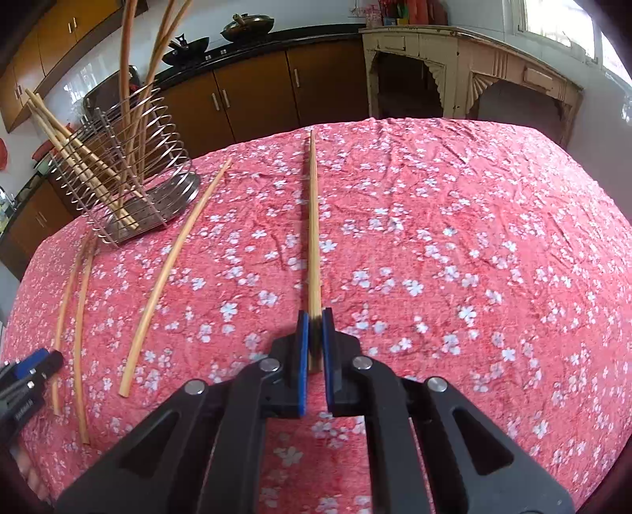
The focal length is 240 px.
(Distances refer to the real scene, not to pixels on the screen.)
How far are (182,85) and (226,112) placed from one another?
298mm

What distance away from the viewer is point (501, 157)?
219 millimetres

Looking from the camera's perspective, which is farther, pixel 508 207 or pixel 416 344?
pixel 508 207

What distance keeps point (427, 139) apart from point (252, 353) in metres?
0.291

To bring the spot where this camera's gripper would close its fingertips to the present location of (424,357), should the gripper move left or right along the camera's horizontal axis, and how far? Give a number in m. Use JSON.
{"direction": "right", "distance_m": 0.054}

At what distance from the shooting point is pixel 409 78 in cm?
98.0

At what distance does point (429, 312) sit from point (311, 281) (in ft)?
0.229

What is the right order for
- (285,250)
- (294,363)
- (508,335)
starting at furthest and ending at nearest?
(285,250) → (508,335) → (294,363)

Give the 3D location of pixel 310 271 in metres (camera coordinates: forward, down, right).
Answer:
(0.144, 0.008, -0.003)

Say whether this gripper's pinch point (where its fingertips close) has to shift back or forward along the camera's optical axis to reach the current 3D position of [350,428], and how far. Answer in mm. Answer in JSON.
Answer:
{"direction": "back", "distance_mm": 38}

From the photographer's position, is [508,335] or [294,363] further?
[508,335]

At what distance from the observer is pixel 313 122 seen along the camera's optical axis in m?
1.197

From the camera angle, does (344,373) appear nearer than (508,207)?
Yes

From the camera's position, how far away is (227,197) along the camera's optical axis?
213mm

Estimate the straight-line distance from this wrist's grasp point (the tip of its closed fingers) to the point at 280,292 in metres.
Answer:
0.030

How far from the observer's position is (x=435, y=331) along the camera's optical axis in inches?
4.50

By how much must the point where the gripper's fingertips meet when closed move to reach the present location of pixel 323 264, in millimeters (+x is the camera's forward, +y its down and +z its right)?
(22, -32, 4)

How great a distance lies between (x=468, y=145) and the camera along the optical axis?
23.7 cm

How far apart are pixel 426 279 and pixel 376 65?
47.78 inches

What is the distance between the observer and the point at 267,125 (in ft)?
3.799

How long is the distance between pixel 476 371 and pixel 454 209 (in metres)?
0.125

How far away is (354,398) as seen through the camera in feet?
0.222

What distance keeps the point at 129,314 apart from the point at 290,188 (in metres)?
0.174

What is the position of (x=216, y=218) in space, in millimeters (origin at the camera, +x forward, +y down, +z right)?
(198, -35, -86)

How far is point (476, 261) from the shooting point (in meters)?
0.136

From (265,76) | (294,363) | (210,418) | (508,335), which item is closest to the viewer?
(210,418)

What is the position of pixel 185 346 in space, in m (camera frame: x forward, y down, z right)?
(0.126, 0.054, -0.079)
